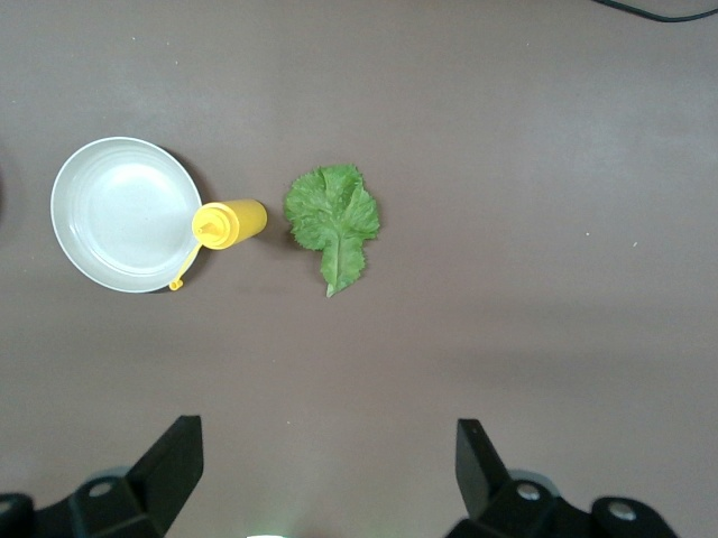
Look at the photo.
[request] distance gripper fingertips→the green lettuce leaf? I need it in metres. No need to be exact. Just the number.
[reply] 0.41
